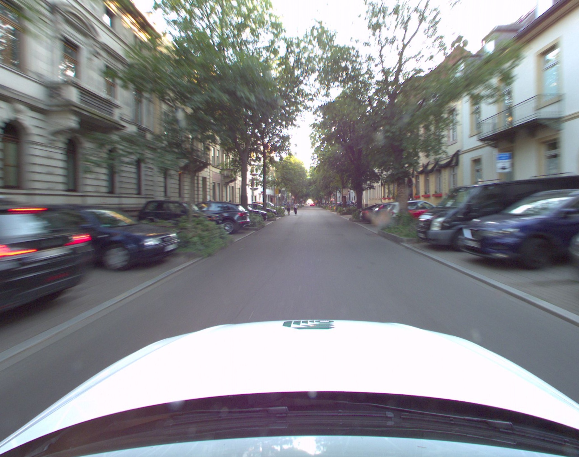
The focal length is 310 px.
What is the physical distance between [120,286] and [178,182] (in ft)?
63.0

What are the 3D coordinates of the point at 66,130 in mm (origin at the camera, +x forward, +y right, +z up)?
(11677, -8181, 3602)

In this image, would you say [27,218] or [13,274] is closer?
[13,274]

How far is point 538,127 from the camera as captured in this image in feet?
41.4

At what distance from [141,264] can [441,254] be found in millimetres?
7771

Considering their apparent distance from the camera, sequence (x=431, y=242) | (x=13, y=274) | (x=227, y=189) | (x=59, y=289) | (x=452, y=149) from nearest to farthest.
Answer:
1. (x=13, y=274)
2. (x=59, y=289)
3. (x=431, y=242)
4. (x=452, y=149)
5. (x=227, y=189)

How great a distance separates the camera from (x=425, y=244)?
9084 millimetres

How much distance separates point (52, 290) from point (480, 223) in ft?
26.4

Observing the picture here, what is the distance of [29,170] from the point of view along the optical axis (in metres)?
11.2

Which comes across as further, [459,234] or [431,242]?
[431,242]

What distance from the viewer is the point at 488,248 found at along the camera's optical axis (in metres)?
6.62

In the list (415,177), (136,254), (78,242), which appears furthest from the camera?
(415,177)

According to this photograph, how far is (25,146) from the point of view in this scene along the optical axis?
1115 centimetres

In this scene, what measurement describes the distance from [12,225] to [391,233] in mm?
12157

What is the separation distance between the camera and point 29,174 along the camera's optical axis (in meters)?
11.3

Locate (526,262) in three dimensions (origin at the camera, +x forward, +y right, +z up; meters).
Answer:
(6.26, 4.88, -0.69)

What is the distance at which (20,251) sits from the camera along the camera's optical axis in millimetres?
4159

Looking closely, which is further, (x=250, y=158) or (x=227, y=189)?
(x=227, y=189)

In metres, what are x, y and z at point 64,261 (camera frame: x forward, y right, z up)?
(4.79, -3.27, -0.45)

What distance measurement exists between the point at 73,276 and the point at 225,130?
7.00 metres

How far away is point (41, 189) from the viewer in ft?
38.6

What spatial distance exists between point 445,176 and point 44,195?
22965mm

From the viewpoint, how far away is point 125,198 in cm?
1690
